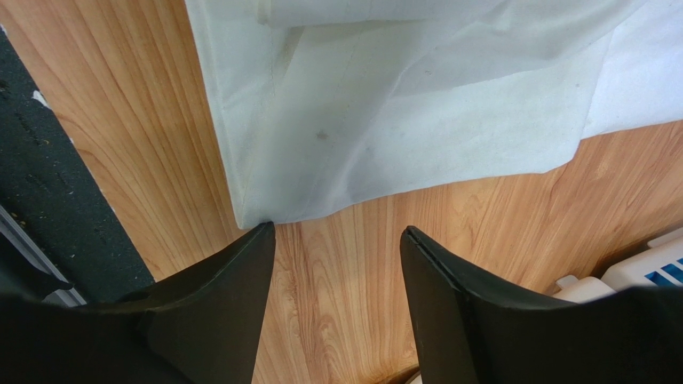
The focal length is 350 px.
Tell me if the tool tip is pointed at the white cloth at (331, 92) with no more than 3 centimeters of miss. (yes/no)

no

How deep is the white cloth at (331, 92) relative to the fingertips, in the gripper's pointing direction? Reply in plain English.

Approximately 1.7 centimeters.

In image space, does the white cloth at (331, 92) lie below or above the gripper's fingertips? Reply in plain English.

The white cloth at (331, 92) appears above the gripper's fingertips in the image.

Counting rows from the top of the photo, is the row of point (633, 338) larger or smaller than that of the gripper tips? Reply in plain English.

The row number is larger for point (633, 338).

